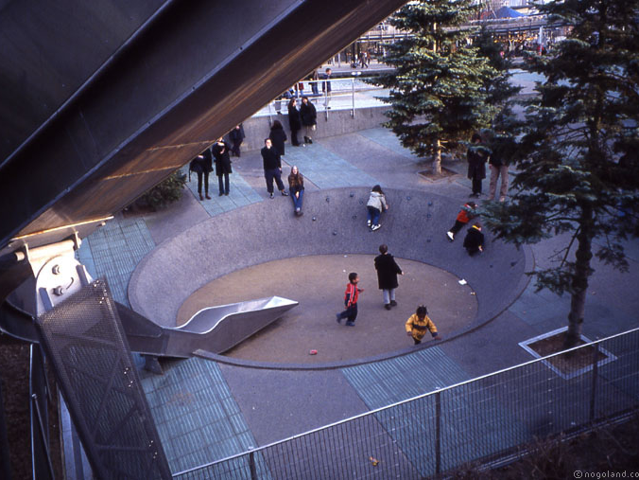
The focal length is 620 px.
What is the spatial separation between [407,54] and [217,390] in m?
11.6

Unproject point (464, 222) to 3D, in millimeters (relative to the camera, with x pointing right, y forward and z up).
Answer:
(3599, 15277, 446)

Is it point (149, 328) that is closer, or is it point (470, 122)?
point (149, 328)

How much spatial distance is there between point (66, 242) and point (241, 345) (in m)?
6.97

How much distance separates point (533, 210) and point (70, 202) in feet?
20.9

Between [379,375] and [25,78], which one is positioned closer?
[25,78]

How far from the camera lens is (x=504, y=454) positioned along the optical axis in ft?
25.2

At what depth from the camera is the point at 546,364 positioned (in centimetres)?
774

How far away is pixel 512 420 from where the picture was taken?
7.77 meters

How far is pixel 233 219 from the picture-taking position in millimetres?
16946

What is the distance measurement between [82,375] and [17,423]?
102 inches

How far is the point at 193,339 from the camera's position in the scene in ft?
36.2

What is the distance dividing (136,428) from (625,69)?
7.61m

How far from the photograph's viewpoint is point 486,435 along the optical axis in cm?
778

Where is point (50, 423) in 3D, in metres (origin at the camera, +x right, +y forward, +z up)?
(-3.37, 7.71, -2.30)

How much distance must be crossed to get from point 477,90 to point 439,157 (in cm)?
231

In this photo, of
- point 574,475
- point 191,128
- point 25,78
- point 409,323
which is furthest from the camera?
point 409,323

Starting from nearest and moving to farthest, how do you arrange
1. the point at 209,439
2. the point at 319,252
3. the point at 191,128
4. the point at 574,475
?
the point at 191,128 < the point at 574,475 < the point at 209,439 < the point at 319,252

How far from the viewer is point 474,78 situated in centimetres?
1823

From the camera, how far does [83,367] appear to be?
5.17 meters

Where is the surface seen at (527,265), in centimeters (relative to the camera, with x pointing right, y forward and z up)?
(437, 1291, -53)

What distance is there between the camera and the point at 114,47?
4.00m

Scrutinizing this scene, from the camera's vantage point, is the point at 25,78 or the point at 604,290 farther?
the point at 604,290
